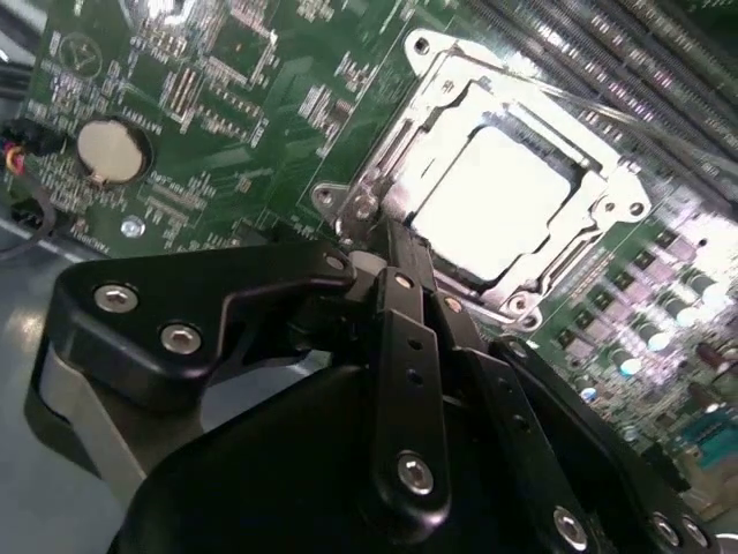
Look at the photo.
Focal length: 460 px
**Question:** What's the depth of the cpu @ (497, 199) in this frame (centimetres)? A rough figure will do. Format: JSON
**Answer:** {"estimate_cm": 15}

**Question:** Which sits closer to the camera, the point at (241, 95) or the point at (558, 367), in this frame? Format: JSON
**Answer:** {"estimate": "point at (241, 95)"}

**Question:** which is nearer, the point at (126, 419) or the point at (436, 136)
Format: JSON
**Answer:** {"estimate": "point at (126, 419)"}

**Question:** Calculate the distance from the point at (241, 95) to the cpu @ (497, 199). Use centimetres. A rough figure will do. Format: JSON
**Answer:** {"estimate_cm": 9}

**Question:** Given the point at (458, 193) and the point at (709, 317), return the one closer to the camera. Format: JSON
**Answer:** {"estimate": "point at (458, 193)"}

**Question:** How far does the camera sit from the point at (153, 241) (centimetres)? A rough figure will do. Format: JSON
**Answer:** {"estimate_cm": 17}

